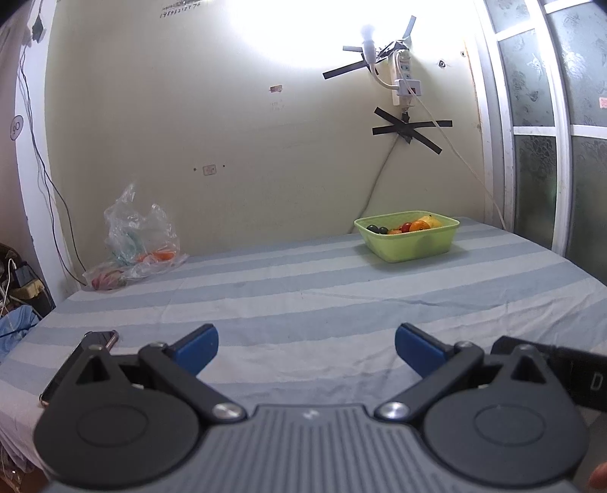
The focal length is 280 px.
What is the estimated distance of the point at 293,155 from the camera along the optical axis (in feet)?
2.105

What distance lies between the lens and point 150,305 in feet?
1.423

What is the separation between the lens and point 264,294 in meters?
0.426

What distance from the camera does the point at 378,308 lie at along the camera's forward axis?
1.129 ft

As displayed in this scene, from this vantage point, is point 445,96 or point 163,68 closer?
point 163,68

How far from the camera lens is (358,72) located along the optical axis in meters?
0.575

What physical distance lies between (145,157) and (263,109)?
0.331m

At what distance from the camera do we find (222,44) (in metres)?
0.525

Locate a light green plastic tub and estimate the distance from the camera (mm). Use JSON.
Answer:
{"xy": [414, 247], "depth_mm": 449}

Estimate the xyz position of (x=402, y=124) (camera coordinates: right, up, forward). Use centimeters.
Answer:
(22.7, 34.2, 62.3)

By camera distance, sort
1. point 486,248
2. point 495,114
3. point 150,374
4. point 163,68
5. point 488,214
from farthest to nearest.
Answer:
1. point 488,214
2. point 495,114
3. point 163,68
4. point 486,248
5. point 150,374

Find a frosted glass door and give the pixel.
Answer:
(550,125)

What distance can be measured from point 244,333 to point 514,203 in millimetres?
750

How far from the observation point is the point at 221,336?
0.331 m

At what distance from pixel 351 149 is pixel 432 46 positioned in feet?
1.310

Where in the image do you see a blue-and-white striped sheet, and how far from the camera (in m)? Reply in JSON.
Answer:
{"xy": [304, 296], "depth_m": 0.401}

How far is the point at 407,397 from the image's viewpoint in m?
0.064

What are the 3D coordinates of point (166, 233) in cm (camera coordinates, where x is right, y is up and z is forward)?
(-36.3, 6.9, 64.0)

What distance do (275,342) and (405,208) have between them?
0.538m

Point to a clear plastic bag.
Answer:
(140,235)

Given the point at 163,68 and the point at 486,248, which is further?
the point at 163,68
